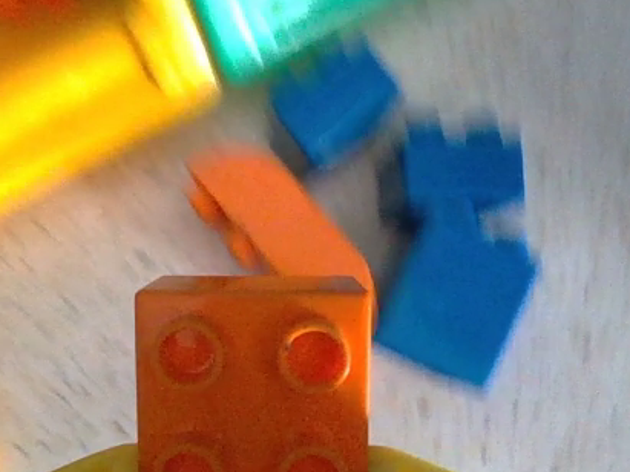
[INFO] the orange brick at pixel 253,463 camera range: 7.6 centimeters
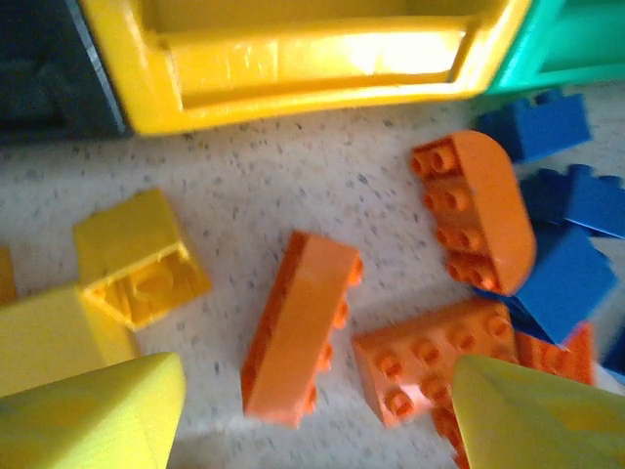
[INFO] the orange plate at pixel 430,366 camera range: 14.9 centimeters
